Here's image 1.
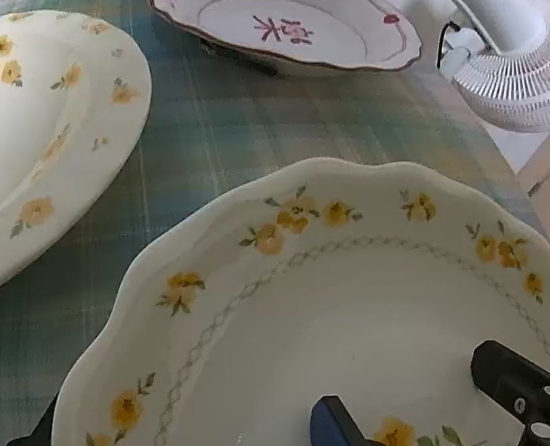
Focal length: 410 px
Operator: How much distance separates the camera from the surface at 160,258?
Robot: 10.5 cm
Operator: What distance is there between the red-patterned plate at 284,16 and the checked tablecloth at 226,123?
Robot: 13.1 cm
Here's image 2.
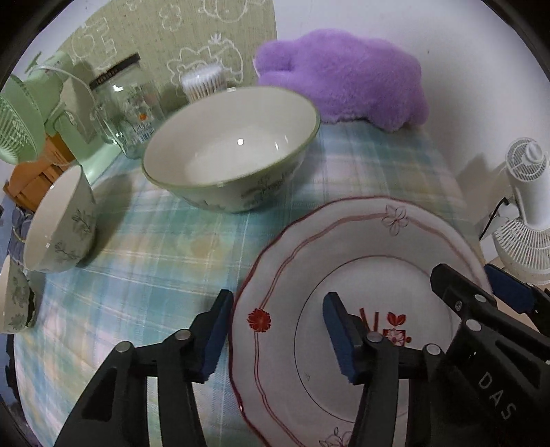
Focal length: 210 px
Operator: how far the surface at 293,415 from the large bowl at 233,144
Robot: 19.8 cm
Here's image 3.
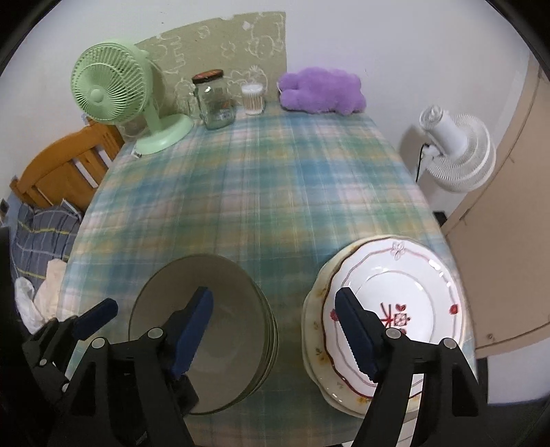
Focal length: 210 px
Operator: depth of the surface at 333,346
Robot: 16.7 cm
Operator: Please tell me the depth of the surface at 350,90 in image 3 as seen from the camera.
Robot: 41.1 cm
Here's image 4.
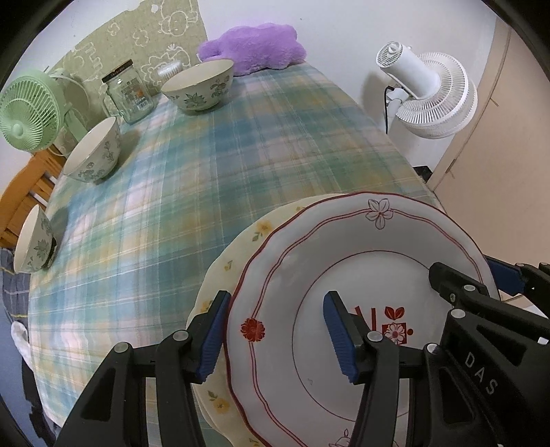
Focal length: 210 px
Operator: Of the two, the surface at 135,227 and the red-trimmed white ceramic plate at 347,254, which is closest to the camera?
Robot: The red-trimmed white ceramic plate at 347,254
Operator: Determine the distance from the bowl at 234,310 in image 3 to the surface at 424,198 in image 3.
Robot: 36.5 cm
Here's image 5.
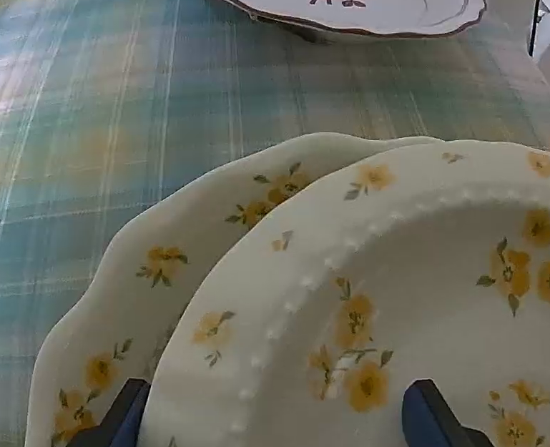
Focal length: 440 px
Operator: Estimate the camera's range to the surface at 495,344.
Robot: 12.2 cm
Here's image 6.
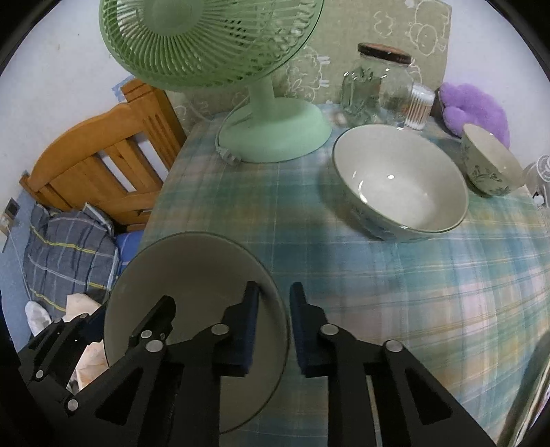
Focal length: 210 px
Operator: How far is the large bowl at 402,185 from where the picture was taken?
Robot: 18.6 cm
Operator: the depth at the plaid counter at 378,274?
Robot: 16.8 cm
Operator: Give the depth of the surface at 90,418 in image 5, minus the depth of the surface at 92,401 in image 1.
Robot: 2.2 cm
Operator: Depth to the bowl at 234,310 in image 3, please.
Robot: 14.2 cm
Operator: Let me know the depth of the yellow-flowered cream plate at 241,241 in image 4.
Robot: 14.1 cm
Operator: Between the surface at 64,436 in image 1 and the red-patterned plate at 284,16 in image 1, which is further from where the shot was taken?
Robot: The red-patterned plate at 284,16 in image 1
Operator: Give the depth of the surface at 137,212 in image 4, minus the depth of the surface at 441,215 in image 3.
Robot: -84.4 cm
